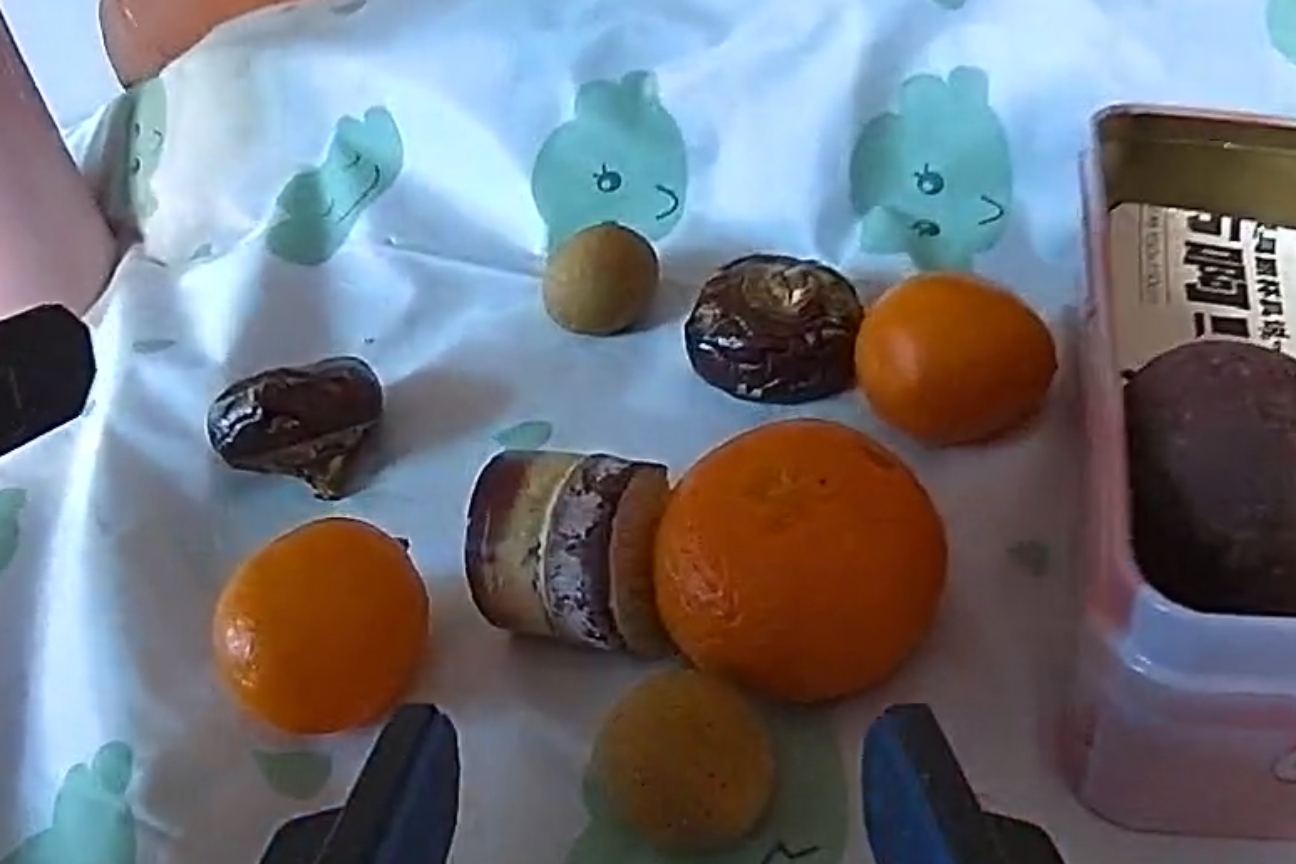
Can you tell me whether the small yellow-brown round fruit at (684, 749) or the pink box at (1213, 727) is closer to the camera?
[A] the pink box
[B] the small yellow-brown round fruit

A

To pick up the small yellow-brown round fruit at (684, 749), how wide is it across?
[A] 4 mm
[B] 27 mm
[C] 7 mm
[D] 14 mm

B

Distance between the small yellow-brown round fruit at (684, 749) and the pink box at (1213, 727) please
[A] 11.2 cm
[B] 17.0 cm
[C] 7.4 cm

C

